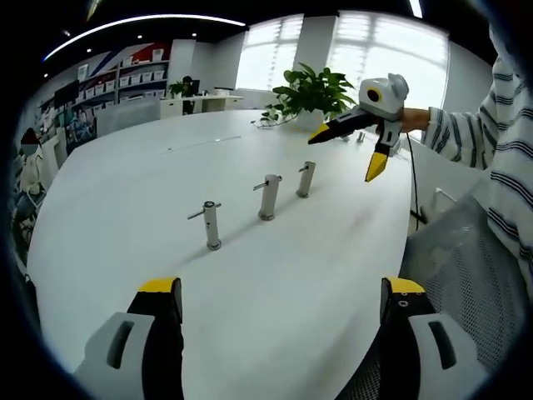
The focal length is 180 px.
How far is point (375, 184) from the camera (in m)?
0.453
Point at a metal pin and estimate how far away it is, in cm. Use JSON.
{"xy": [308, 170], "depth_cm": 29.8}
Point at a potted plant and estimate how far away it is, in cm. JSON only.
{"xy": [313, 97], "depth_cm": 68.5}
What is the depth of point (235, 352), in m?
0.111
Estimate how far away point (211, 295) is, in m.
0.153
